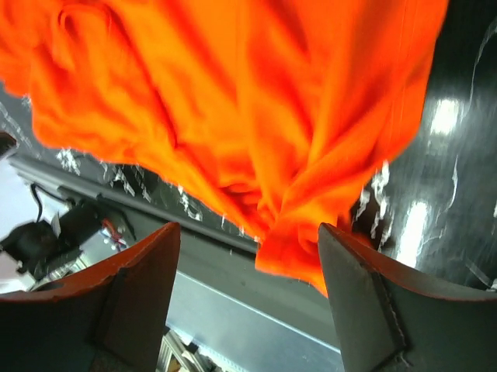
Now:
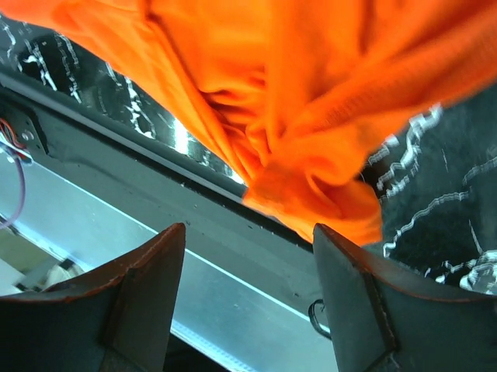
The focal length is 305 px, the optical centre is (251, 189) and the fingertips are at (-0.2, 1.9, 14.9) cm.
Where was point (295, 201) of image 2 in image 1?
[292, 258]
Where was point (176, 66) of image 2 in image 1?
[198, 173]
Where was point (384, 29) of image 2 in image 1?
[316, 124]
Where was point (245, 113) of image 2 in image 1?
[254, 196]
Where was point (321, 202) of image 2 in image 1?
[311, 257]
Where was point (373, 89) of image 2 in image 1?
[324, 168]
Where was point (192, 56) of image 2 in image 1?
[209, 165]
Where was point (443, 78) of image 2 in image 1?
[374, 147]
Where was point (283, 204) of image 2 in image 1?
[283, 262]
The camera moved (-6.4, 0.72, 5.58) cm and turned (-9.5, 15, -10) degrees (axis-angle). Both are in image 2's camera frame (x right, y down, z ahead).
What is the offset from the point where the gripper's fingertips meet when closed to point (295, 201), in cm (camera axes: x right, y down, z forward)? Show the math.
Same point in image 1: (292, 258)
Lens distortion: small
Without the rotation = (292, 258) rotated by (9.5, -15, 10) degrees = (204, 205)
Shift in x = 204 − 295 = -91 px
Pixels from centre = 204 − 251 = -47 px
Depth = (focal length × move right − pixels from centre × move ahead) / shift = (305 × (-6.4) − (-47) × 5.58) / (-91) = (-1952 − (-262.26)) / (-91) = -1689.74 / (-91) = 18.6 cm
Right of the camera = (x − centre x) × depth / focal length = (295 − 251) × 18.6 / 305 = 2.7 cm
Down from the camera = (y − centre y) × depth / focal length = (201 − 189) × 18.6 / 305 = 0.7 cm
From the fingertips = (right, down, depth) − fingertips = (2.7, 0.7, 18.6) − (-0.2, 1.9, 14.9) = (2.9, -1.2, 3.7) cm
Between the fingers? no
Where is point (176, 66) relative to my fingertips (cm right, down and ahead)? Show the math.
Same point in image 1: (198, 173)
Lens distortion: small
Without the rotation = (198, 173) rotated by (9.5, -15, 10) degrees = (116, 100)
Shift in x = 116 − 176 = -60 px
Pixels from centre = 116 − 251 = -135 px
Depth = (focal length × move right − pixels from centre × move ahead) / shift = (305 × (-6.4) − (-135) × 5.58) / (-60) = (-1952 − (-753.3)) / (-60) = -1198.7 / (-60) = 20.0 cm
Right of the camera = (x − centre x) × depth / focal length = (176 − 251) × 20.0 / 305 = -4.9 cm
Down from the camera = (y − centre y) × depth / focal length = (66 − 189) × 20.0 / 305 = -8.1 cm
From the fingertips = (right, down, depth) − fingertips = (-4.9, -8.1, 20.0) − (-0.2, 1.9, 14.9) = (-4.7, -10.0, 5.1) cm
Between the fingers? no
